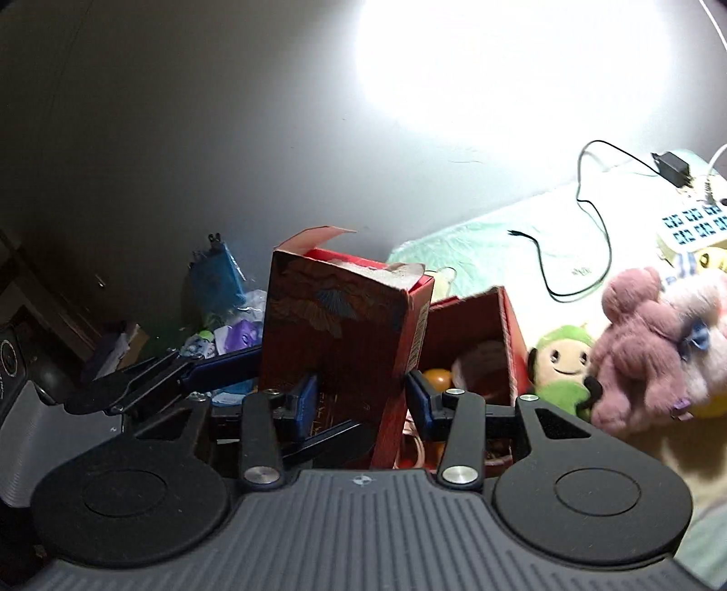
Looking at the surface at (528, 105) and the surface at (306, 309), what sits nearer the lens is the surface at (306, 309).
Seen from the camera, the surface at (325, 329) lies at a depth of 12.8 centimeters.
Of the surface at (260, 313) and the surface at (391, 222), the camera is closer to the surface at (391, 222).
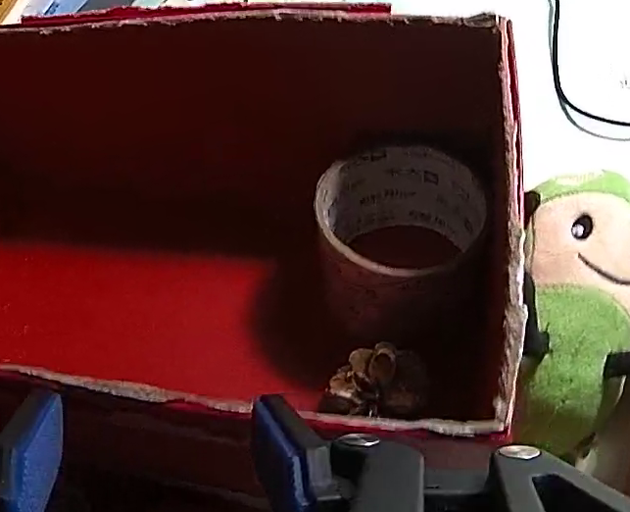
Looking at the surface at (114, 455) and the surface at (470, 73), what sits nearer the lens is the surface at (114, 455).
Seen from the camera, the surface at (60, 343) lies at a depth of 36.5 centimeters.
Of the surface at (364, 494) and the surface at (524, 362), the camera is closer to the surface at (364, 494).
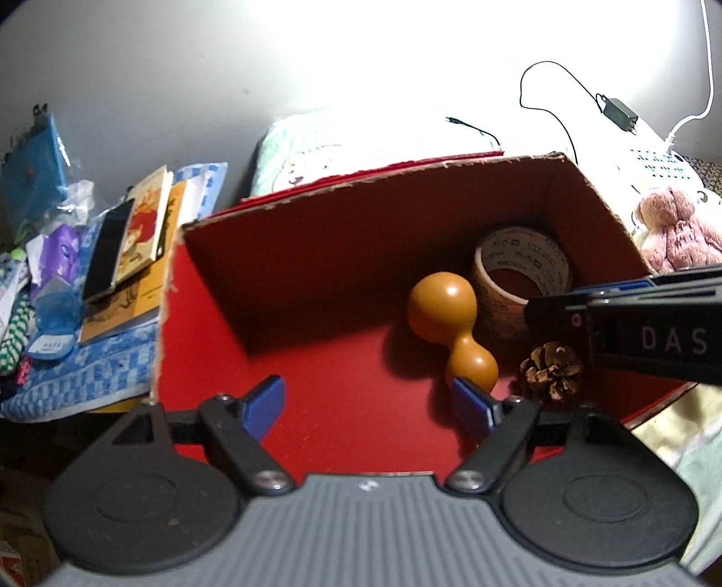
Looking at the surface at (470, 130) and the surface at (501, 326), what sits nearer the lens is the surface at (501, 326).
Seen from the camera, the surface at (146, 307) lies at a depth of 33.4 centimeters.
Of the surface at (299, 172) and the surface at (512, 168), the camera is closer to the surface at (512, 168).
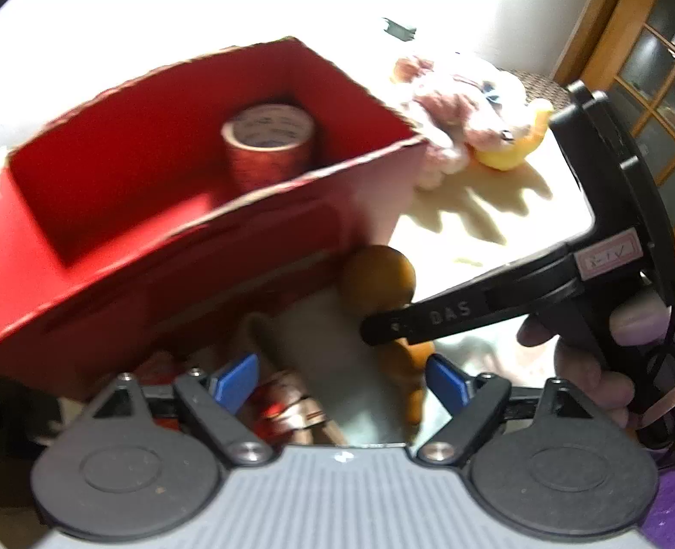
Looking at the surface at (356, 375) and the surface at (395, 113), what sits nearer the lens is the surface at (395, 113).
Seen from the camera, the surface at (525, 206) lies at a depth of 33.3 centimeters.
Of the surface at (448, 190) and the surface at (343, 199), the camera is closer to the surface at (343, 199).
